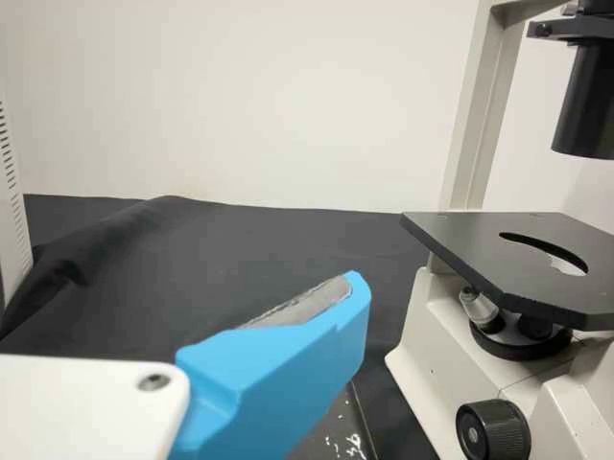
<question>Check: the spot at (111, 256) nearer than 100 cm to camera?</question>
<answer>Yes.</answer>
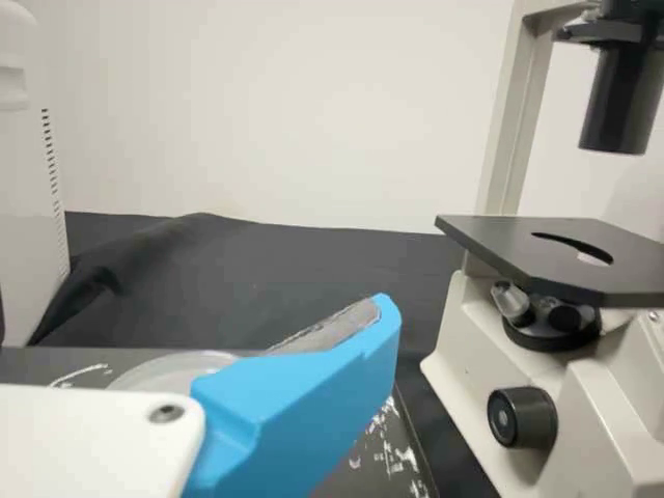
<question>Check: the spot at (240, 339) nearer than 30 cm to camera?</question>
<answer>No.</answer>
